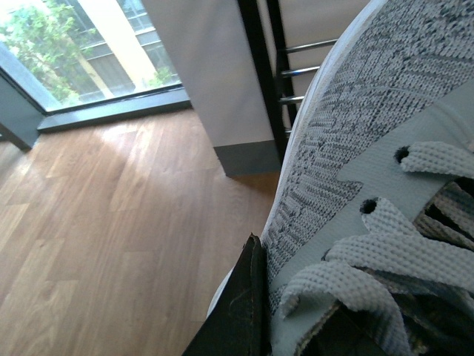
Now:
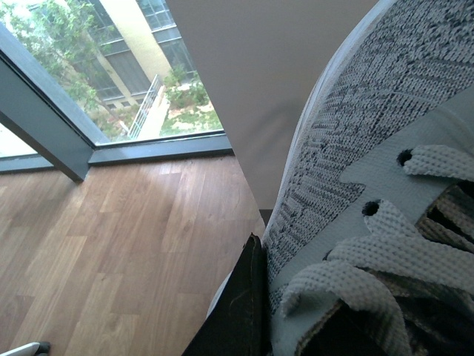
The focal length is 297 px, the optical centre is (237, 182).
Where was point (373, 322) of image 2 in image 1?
on the gripper
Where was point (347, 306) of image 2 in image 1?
on the gripper
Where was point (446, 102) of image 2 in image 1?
moved
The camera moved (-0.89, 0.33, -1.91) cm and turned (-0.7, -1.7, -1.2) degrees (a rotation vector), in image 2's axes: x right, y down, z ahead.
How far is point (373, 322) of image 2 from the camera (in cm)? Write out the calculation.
Match in image 1: it moves with the camera, so can't triangulate
Depth ≈ 6.2 cm
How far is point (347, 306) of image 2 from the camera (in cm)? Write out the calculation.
Match in image 1: it moves with the camera, so can't triangulate
Depth ≈ 6.1 cm
